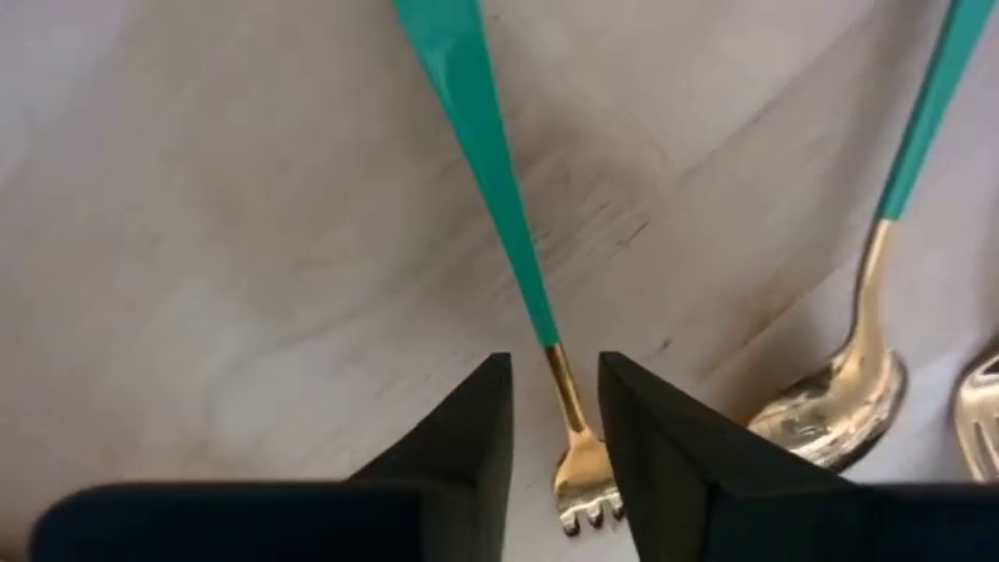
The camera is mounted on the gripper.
After turning the image a quarter turn clockwise, would the spoon seen at (874, 313) sit below or above the fork seen at (526, 277)? below
A vertical partition drawn in the image halfway between the spoon seen at (874, 313) and the fork seen at (526, 277) splits the picture in two. Which part holds the spoon seen at (874, 313): right or left? right
